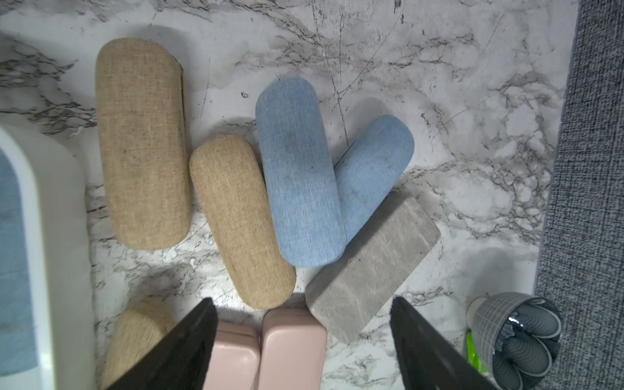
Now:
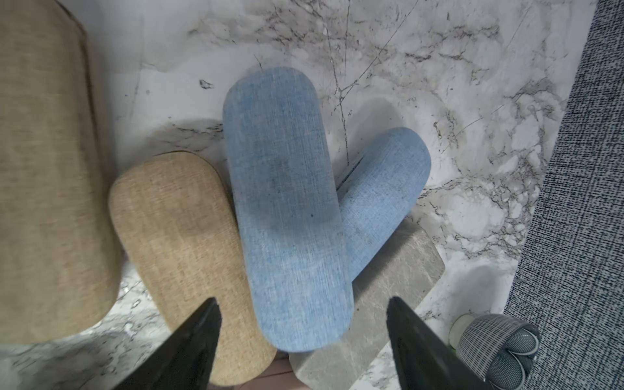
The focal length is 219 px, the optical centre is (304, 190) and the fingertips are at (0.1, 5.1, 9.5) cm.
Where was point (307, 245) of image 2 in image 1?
[309, 187]
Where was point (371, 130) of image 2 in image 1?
[366, 121]
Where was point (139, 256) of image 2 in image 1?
[205, 197]
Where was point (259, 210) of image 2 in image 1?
[278, 166]
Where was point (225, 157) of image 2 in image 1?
[257, 140]
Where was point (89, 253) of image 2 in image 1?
[179, 192]
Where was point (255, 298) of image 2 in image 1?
[276, 226]
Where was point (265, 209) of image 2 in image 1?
[281, 164]
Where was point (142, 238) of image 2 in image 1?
[207, 185]
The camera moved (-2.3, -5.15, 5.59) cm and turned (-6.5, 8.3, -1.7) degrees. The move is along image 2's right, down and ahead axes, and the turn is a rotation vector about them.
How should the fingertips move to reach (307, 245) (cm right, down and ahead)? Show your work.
Same point in image 1: (309, 187)
Lens distortion: small
Corrected for the turn = (309, 187) rotated by (6.5, -8.3, 1.7) degrees = (277, 162)
Parallax in y = 162 - 245 = -83 px
Pixels from centre = 162 - 190 = -28 px
Depth = (focal length * move down - pixels from centre * move ahead) / parallax = (219 * (-5.15) - (-28) * 5.59) / (-83) = (-1127.85 - (-156.52)) / (-83) = -971.33 / (-83) = 11.7 cm
Right of the camera ~ 0.1 cm
Down from the camera ~ 2.7 cm
From the fingertips = (right, down, depth) - fingertips = (0.1, 2.7, 11.7) - (0.1, 5.1, 9.5) = (0.0, -2.4, 2.2) cm
Would the fingertips close on that exact spot? no
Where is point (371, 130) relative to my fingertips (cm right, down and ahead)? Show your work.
Same point in image 1: (366, 121)
Lens distortion: small
Corrected for the turn = (366, 121) rotated by (6.5, -8.3, 1.7) degrees = (337, 97)
Parallax in x = 337 - 371 = -34 px
Pixels from centre = 337 - 304 = 33 px
Depth = (focal length * move right - pixels from centre * move ahead) / parallax = (219 * (-2.3) - 33 * 5.59) / (-34) = (-503.7 - 184.47) / (-34) = -688.17 / (-34) = 20.2 cm
Right of the camera ~ 6.2 cm
Down from the camera ~ -5.2 cm
From the fingertips = (right, down, depth) - fingertips = (6.2, -5.2, 20.2) - (0.1, 5.1, 9.5) = (6.1, -10.3, 10.7) cm
Would the fingertips close on that exact spot? no
